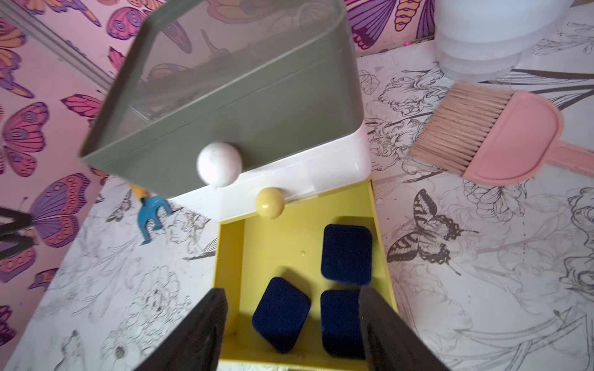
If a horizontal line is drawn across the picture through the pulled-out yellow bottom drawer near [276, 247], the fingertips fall below it.
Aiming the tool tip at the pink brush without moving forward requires 234 millimetres right and 24 millimetres up.
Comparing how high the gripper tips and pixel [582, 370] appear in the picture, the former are higher.
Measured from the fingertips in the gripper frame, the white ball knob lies 48 millimetres left, 38 millimetres up and 62 millimetres forward.
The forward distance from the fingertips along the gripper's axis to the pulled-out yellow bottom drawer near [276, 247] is 164 millimetres.
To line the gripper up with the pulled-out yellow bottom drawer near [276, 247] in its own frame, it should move 24 millimetres left and 122 millimetres down.
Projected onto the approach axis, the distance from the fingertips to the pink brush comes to 168 millimetres.
